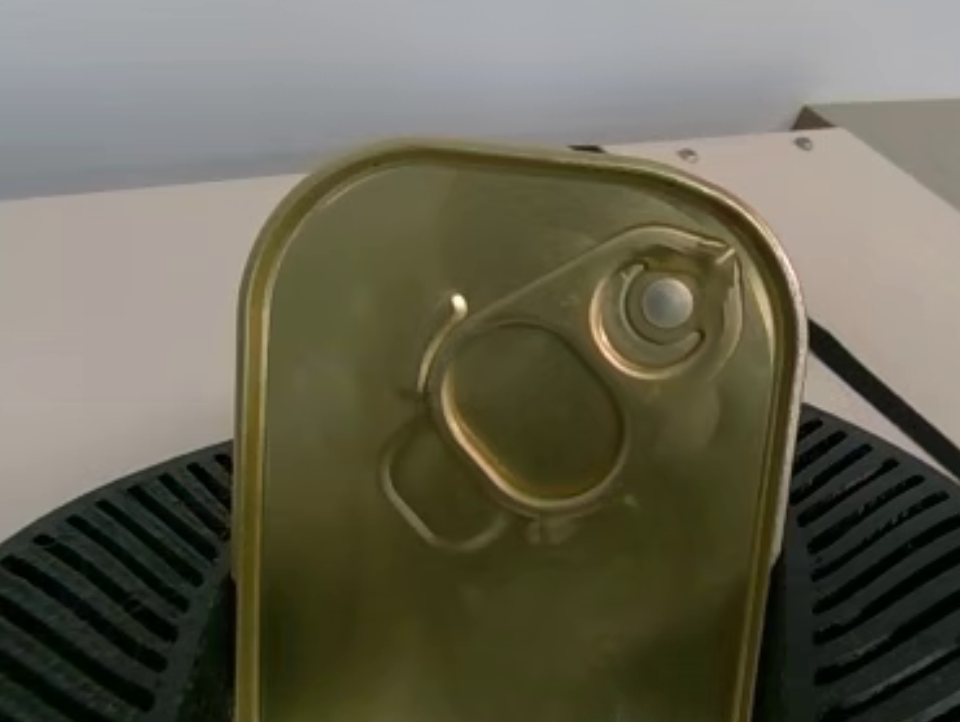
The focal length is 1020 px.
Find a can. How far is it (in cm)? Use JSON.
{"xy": [520, 359], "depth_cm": 9.8}
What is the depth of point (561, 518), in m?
0.100
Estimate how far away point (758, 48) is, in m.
0.764
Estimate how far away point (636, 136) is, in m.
0.737
